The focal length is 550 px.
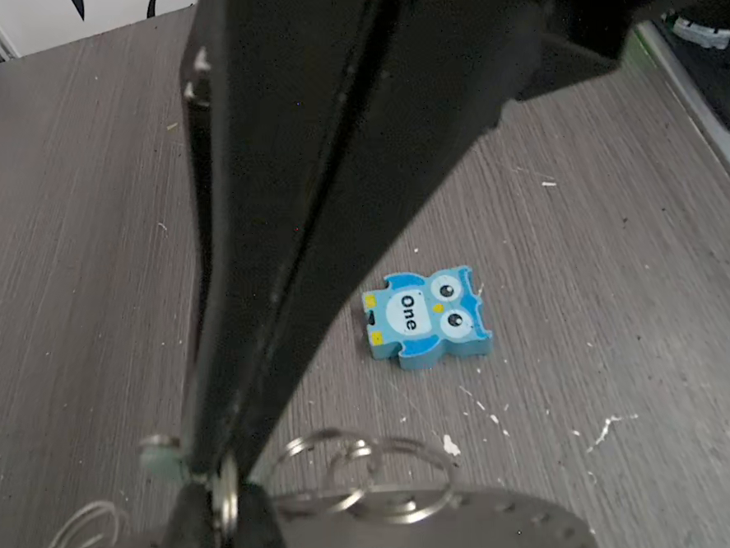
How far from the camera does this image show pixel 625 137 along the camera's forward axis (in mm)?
435

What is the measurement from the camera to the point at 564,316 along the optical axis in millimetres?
375

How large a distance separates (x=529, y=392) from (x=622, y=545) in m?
0.074

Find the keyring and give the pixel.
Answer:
(529, 538)

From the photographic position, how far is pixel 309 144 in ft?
0.243

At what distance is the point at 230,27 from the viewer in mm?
66

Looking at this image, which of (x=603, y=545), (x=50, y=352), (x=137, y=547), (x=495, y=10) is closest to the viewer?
(x=495, y=10)

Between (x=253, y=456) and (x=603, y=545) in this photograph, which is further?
(x=603, y=545)

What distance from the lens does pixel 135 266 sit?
1.425 feet

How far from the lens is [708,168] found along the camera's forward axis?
415 millimetres

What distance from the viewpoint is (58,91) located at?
23.02 inches

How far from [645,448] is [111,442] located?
0.307 metres

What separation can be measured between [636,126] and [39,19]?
711 millimetres

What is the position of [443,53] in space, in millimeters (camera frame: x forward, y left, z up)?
(75, -10, 27)

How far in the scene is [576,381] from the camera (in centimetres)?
35.6

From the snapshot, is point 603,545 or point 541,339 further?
point 541,339

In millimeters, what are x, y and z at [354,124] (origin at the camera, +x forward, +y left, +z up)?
(76, 2, 19)

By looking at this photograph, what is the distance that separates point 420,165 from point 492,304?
1.027 feet
